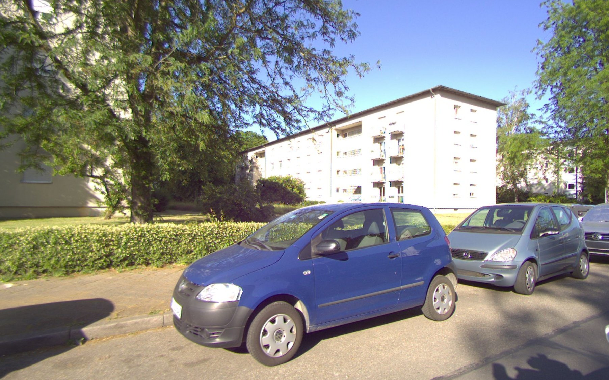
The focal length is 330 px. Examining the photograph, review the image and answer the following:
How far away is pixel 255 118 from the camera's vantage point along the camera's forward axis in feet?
47.5

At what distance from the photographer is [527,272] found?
5.79 metres

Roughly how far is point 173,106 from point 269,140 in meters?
63.2

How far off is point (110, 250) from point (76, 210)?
14.5 meters

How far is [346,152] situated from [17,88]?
43.1 metres

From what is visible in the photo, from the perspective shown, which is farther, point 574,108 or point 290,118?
point 574,108

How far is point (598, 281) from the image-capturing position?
647cm

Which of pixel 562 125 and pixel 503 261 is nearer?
pixel 503 261

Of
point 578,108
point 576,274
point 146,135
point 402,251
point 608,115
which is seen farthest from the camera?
point 578,108

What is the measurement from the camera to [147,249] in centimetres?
693

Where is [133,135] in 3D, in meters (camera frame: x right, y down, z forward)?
(-4.29, -1.33, 8.30)

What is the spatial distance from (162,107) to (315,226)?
18.2 feet

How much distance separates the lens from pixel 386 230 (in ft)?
13.5

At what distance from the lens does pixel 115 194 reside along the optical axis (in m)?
17.3

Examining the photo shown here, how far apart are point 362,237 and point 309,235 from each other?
45.2 inches

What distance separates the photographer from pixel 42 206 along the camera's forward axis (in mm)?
17588

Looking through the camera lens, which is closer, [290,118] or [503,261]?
[503,261]

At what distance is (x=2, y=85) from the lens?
9863mm

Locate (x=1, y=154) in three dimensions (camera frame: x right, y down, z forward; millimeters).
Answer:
(-15352, -1707, 16667)

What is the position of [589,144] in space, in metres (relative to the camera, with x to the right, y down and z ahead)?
(28.71, -4.40, 34.03)

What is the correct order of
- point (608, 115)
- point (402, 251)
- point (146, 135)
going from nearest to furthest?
point (402, 251) → point (146, 135) → point (608, 115)

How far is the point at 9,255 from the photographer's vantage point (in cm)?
575

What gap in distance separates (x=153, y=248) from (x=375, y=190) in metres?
37.6
